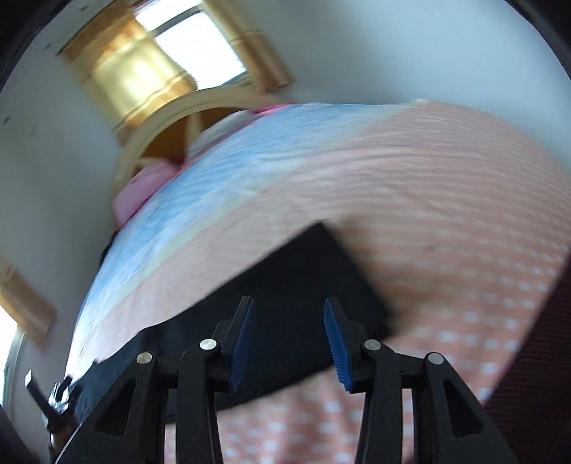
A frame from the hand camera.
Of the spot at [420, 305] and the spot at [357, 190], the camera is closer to the spot at [420, 305].
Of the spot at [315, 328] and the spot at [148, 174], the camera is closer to the spot at [315, 328].
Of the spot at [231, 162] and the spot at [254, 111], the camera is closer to the spot at [231, 162].
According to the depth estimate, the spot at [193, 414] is 42 mm from the camera.
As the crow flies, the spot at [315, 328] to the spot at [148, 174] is 1552 mm.
